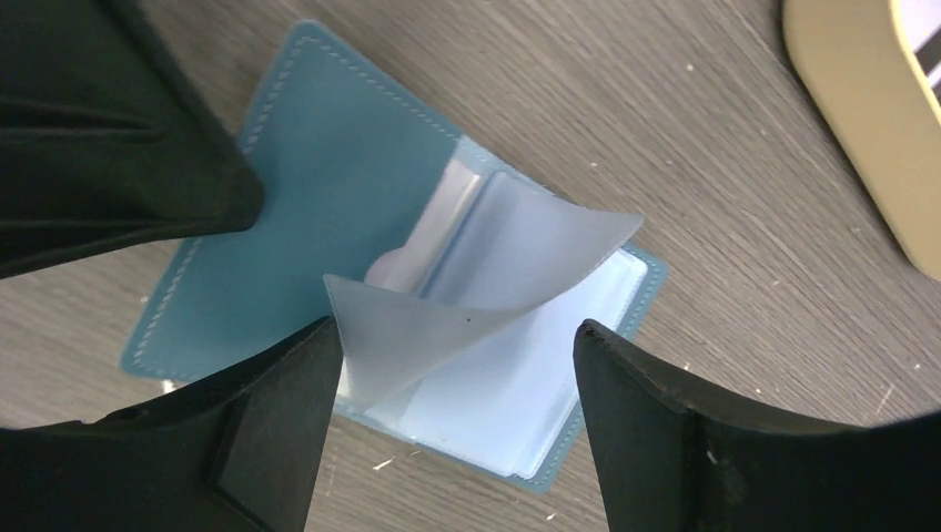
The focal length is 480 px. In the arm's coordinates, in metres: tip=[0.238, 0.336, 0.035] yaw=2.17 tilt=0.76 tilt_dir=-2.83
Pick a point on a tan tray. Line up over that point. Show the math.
Tan tray: pixel (860, 72)
Going straight down, the gripper lands at: (443, 317)
Error right in the picture ≈ 0.145 m
Error up in the picture ≈ 0.084 m
Picture right, in the arm's axes = (cos(yaw), sin(yaw)) = (cos(2.17), sin(2.17)) = (-0.564, 0.826)
Picture up, in the arm's axes = (-sin(yaw), cos(yaw)) = (-0.826, -0.564)
Move = error right × picture right + error up × picture up = 0.145 × (-0.564, 0.826) + 0.084 × (-0.826, -0.564) = (-0.151, 0.072) m
Target = tip + move = (0.238, 0.336) + (-0.151, 0.072) = (0.087, 0.408) m
Length of the move = √((-0.151)² + 0.072²) = 0.167 m
Lined up before moving (within 0.02 m)? 0.167 ≥ 0.02, so no
